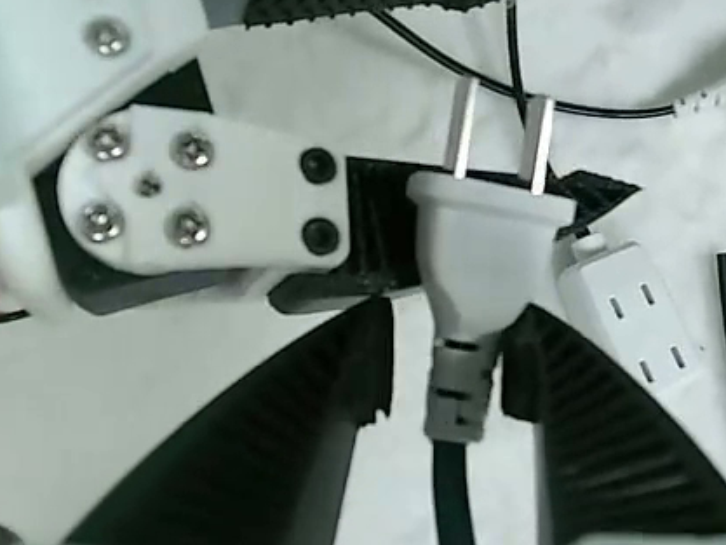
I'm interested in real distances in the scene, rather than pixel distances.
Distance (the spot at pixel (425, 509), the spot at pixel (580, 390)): 16 cm
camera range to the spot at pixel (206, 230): 11 cm
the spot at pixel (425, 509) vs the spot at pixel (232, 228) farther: the spot at pixel (425, 509)
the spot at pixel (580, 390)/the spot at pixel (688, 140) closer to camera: the spot at pixel (580, 390)
